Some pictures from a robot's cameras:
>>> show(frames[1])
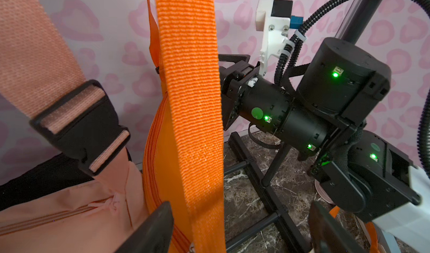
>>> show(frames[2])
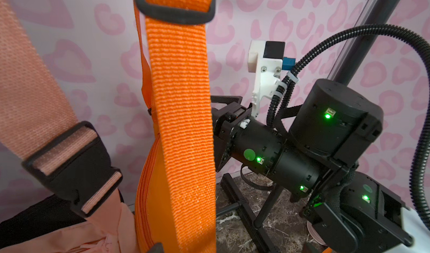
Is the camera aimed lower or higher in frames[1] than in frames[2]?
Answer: lower
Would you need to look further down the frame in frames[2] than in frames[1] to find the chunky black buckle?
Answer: yes
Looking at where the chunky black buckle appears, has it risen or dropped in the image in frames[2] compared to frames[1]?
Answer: dropped
